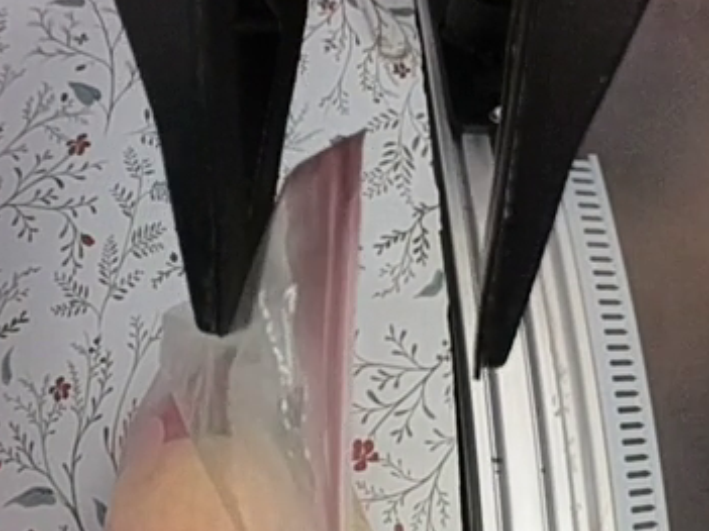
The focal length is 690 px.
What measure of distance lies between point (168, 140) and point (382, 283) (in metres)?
0.35

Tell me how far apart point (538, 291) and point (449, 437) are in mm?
119

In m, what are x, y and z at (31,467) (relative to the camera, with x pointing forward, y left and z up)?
(0.359, 0.188, -0.117)

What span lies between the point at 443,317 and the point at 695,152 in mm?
285

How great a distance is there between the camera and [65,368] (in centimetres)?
38.9

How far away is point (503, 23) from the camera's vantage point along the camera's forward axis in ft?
1.58

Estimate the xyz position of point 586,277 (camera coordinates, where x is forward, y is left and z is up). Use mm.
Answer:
(463, -162, -8)

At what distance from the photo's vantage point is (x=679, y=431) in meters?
0.42

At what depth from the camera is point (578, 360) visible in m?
0.43

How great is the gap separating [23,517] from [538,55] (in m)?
0.38

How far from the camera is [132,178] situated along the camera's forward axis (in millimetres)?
453

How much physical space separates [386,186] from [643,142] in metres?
0.23

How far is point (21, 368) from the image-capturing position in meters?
0.38

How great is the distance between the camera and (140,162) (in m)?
0.46

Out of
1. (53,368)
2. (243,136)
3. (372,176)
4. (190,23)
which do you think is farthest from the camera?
(372,176)

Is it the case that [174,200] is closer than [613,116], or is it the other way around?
[174,200]

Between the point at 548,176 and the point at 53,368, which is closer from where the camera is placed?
the point at 548,176

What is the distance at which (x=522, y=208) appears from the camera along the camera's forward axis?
0.302ft

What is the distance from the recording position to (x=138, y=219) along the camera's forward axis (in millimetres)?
440

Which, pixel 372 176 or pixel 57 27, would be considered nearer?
pixel 372 176

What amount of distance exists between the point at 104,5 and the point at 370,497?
0.44m

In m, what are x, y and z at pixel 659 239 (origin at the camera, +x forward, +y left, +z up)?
(0.487, -0.231, 0.021)

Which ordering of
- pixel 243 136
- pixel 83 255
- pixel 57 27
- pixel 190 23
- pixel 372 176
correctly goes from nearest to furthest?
pixel 190 23 < pixel 243 136 < pixel 83 255 < pixel 372 176 < pixel 57 27
